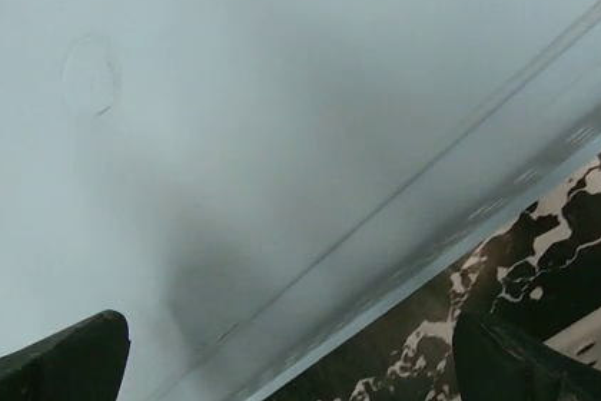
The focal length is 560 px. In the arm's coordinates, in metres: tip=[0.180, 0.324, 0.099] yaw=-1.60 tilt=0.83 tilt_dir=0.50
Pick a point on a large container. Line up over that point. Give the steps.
Large container: pixel (222, 125)
Going straight down, the gripper lands at: (289, 322)
Offset right in the picture ≈ -0.019 m
Offset up in the picture ≈ 0.051 m
Picture right, in the arm's axes = (cos(yaw), sin(yaw)) = (cos(-1.60), sin(-1.60)) = (-0.029, -1.000)
Picture up, in the arm's axes = (-sin(yaw), cos(yaw)) = (1.000, -0.029)
Move = offset right × picture right + offset up × picture up = -0.019 × (-0.029, -1.000) + 0.051 × (1.000, -0.029) = (0.052, 0.018) m
Goal = tip + move = (0.180, 0.324) + (0.052, 0.018) = (0.232, 0.342) m
Length of the move = √(0.052² + 0.018²) = 0.055 m
Lined up before the move (within 0.02 m)? 0.055 ≥ 0.02, so no
